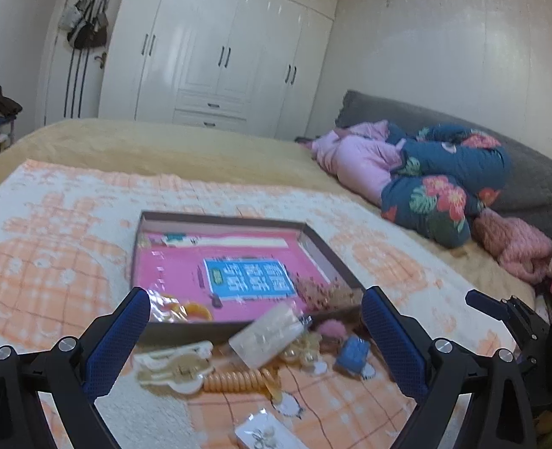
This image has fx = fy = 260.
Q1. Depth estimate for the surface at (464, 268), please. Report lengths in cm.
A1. Its depth is about 61.1 cm.

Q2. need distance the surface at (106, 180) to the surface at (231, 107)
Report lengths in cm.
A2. They're about 233.0 cm apart.

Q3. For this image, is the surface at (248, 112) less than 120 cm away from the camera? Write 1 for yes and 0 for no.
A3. 0

